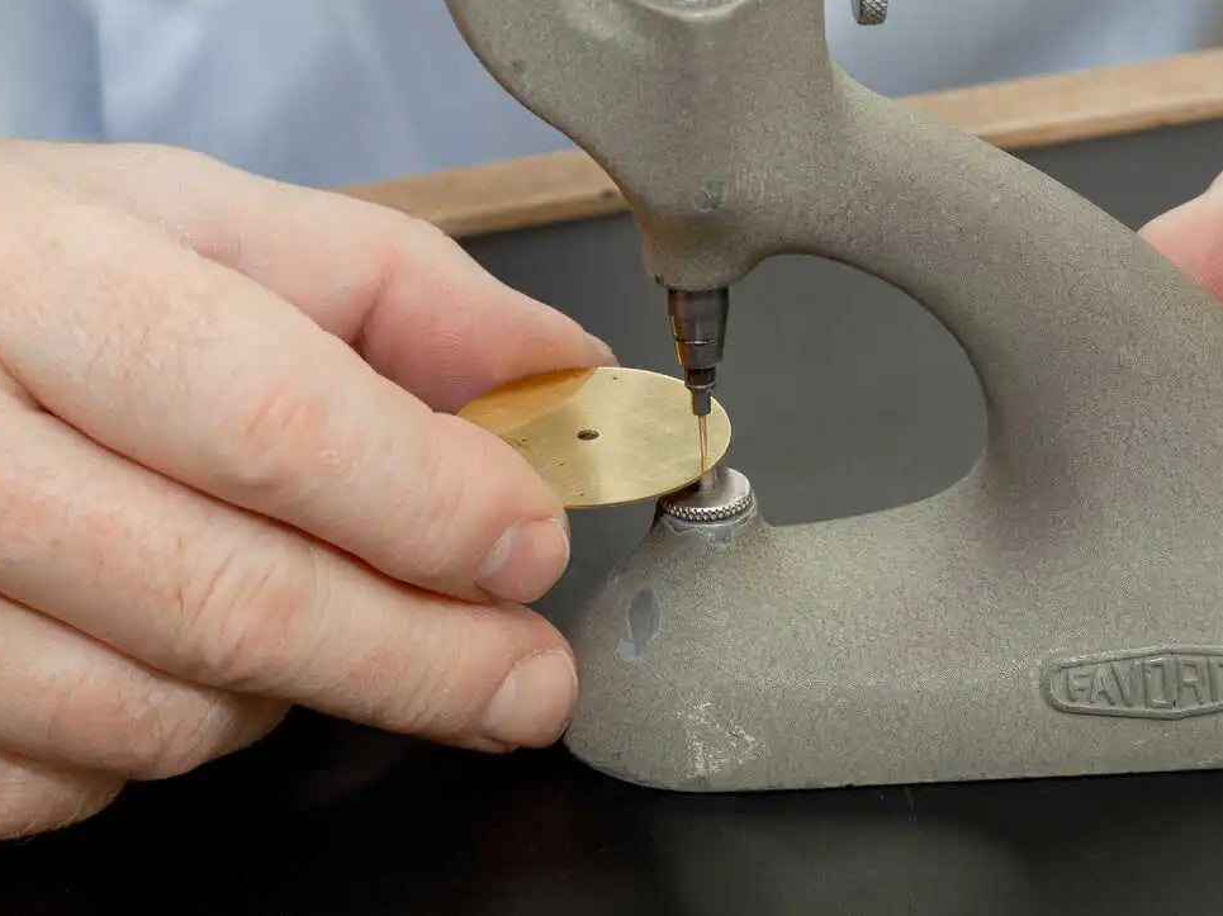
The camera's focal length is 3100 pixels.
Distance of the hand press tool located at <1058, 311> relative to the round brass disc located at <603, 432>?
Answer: Roughly 2.5 inches.
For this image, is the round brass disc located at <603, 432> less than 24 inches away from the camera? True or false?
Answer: True
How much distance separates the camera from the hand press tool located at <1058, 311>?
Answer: It's 15.2 inches away.
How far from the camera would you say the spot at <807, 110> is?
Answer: Looks like 14.5 inches.
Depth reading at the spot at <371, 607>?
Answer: Maybe 14.9 inches.
